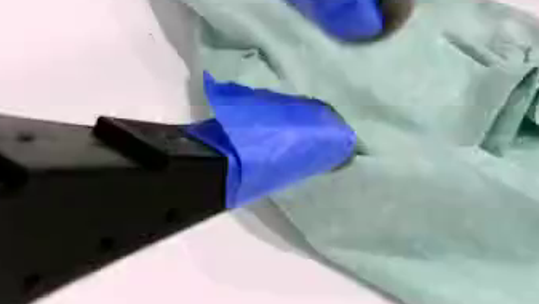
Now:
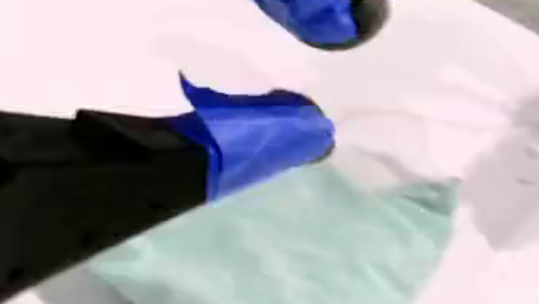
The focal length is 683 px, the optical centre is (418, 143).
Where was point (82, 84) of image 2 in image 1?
out of view
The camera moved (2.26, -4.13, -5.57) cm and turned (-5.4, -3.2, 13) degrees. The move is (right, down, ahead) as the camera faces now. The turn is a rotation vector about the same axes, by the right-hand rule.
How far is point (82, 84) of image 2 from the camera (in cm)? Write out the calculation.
Same point in image 1: out of view, so can't triangulate
Estimated depth ≈ 30.0 cm
